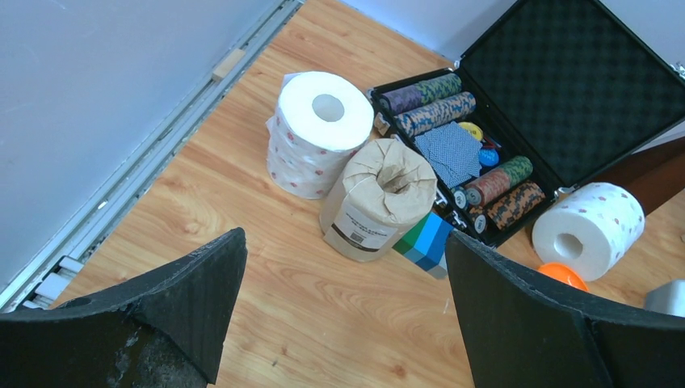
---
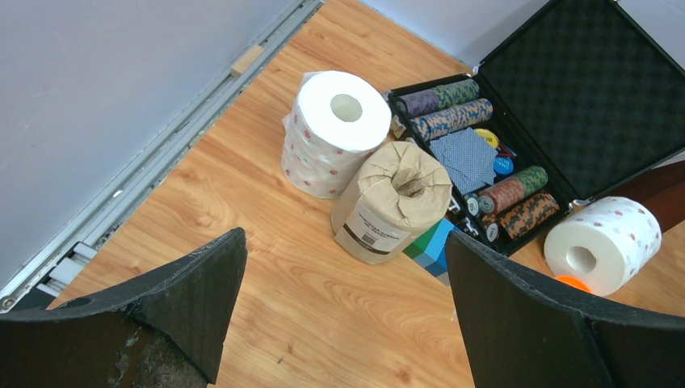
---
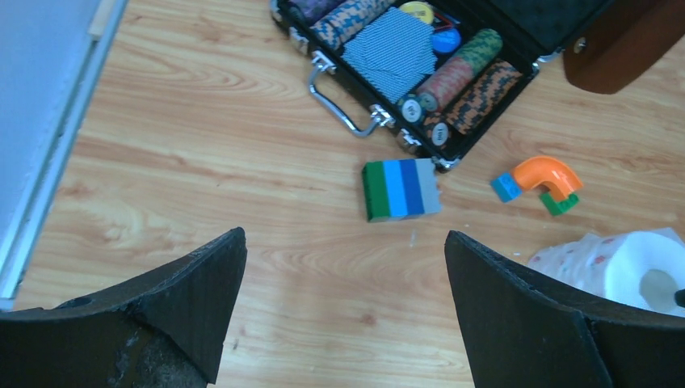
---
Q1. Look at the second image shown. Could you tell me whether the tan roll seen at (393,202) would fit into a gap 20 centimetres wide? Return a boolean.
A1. true

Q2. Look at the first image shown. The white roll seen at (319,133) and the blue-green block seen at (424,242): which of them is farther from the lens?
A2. the blue-green block

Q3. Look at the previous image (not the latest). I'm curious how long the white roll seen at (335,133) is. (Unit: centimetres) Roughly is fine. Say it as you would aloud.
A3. fifteen centimetres

